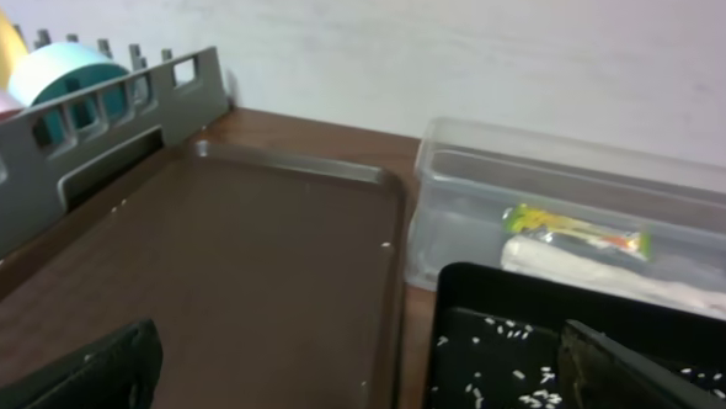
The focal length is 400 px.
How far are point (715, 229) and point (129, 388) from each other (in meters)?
0.478

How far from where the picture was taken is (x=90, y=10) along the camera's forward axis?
24.37 inches

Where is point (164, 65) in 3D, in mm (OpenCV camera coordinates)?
(-237, -165, 469)

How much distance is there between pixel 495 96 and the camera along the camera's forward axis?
55.7 centimetres

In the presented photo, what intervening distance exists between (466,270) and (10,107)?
1.261ft

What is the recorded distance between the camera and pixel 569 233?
0.377 m

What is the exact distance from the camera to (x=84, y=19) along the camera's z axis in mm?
628

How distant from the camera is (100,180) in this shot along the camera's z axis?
1.344 ft

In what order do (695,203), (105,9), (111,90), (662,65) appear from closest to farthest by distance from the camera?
1. (695,203)
2. (111,90)
3. (662,65)
4. (105,9)

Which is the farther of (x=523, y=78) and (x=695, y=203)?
(x=523, y=78)

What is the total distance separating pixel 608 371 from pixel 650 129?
58.5 centimetres

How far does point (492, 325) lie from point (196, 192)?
32.0cm

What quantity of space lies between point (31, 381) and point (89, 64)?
0.408 meters

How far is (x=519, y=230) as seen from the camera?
1.268 feet

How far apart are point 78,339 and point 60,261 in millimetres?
91

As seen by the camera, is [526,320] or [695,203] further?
[695,203]

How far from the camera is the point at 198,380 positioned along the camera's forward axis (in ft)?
0.810

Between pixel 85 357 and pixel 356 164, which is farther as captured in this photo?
pixel 356 164

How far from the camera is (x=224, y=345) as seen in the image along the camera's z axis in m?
0.270

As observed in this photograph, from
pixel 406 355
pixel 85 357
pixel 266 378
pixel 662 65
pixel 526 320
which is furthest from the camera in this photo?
pixel 662 65

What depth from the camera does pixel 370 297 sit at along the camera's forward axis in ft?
1.059

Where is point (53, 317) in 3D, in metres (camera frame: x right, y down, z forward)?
(-0.219, 0.080, 0.273)

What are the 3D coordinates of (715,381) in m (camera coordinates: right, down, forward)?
(0.250, 0.125, 0.287)
